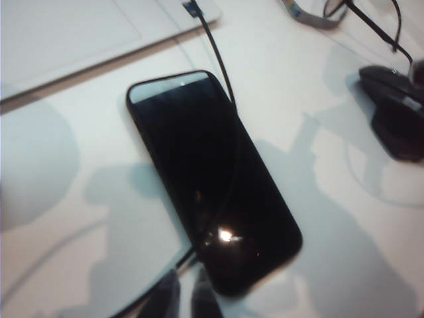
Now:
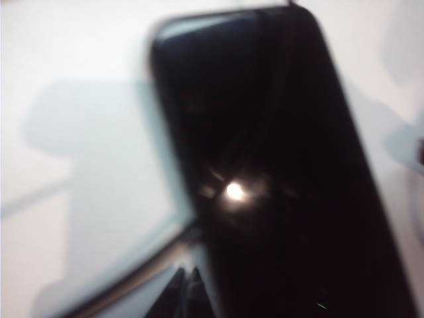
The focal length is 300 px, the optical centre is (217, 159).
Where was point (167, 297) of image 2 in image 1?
on the gripper
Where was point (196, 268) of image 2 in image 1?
on the gripper
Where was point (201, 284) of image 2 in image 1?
on the gripper
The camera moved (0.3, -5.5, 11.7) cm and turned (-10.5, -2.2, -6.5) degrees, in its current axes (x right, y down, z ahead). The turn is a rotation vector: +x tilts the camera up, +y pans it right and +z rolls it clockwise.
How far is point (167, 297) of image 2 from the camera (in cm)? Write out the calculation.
Match in image 1: it moves with the camera, so can't triangulate
Depth ≈ 8.2 cm
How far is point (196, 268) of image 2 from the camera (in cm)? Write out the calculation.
Match in image 1: it moves with the camera, so can't triangulate
Depth ≈ 10.4 cm
